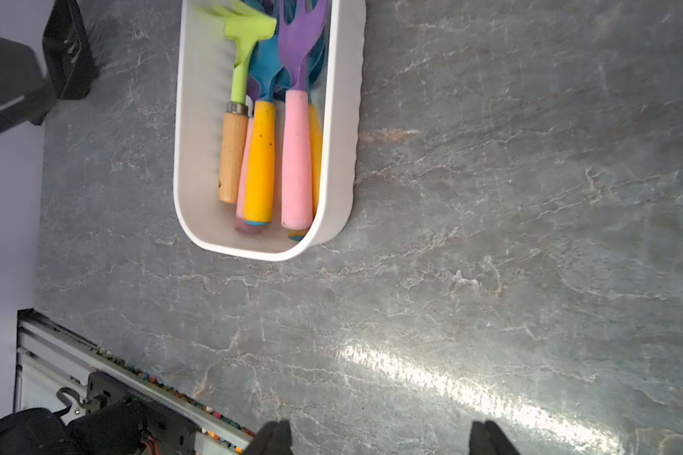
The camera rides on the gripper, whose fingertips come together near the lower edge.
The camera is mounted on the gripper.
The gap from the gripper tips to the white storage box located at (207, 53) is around 0.354 metres.
